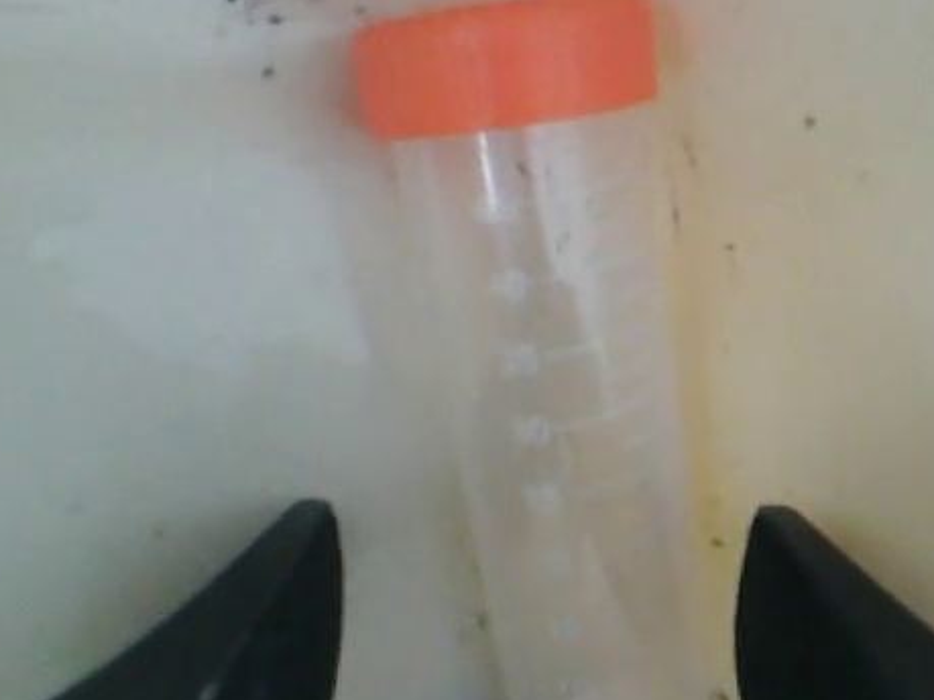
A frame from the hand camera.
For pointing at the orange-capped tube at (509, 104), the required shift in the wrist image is up.
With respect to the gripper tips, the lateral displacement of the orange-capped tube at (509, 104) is 0.4 centimeters to the left.
